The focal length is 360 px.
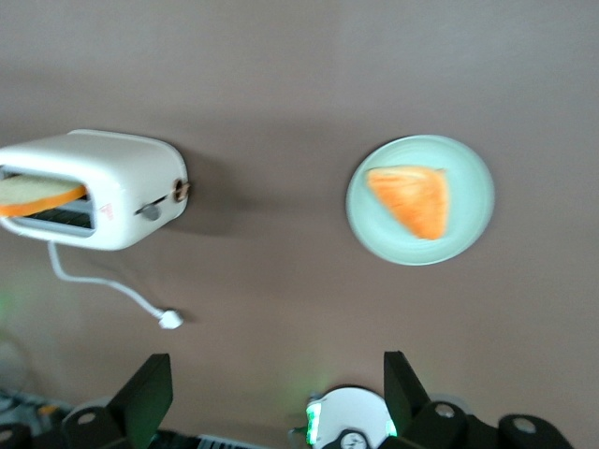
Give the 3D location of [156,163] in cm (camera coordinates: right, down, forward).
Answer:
(-21.4, -9.1, 52.4)

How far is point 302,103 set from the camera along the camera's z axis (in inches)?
20.65

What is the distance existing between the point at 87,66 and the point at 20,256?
1.447 feet

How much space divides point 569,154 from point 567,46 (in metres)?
0.137

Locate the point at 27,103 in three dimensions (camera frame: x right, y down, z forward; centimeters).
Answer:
(-47.2, -20.9, 61.1)

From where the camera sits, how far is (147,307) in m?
0.707

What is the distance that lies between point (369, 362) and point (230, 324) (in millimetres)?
274

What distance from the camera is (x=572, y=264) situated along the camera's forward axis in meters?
0.535

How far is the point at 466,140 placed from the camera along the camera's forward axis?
19.72 inches

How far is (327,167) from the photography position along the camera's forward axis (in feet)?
1.812

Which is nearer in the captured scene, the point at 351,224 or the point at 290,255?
the point at 351,224

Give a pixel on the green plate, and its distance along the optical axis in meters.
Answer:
(468,224), 0.531 meters

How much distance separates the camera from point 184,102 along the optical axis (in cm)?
55.8

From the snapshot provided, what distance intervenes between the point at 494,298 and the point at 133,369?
75.4 cm

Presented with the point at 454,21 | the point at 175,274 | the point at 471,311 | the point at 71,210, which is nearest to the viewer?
the point at 454,21

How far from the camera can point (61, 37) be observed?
1.829 ft

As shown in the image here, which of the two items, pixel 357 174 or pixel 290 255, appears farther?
pixel 290 255

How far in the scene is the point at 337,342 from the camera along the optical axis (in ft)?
2.195
